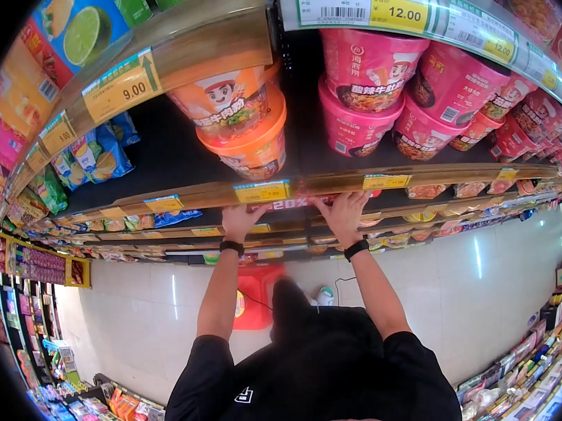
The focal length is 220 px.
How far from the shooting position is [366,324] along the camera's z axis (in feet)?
1.697

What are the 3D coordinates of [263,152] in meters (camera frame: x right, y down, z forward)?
(-0.022, -0.070, 0.253)

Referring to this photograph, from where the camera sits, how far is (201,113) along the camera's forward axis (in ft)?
0.570

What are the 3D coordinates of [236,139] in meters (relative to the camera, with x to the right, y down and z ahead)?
(-0.050, -0.078, 0.225)

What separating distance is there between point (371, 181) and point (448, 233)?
4.221 feet

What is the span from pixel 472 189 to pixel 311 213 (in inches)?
20.48

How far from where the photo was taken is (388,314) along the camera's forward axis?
371 millimetres

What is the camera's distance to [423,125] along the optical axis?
0.225m

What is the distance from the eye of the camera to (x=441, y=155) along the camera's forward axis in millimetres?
320

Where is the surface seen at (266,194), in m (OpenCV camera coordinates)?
(-0.023, -0.026, 0.348)

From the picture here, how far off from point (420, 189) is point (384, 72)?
445 mm

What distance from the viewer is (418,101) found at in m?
0.207

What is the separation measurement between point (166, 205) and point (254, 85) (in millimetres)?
296

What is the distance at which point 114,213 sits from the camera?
440mm

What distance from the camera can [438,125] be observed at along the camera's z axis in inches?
8.22

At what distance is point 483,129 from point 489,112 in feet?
0.143

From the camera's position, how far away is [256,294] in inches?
38.43

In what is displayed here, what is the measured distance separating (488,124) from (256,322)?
1127 millimetres
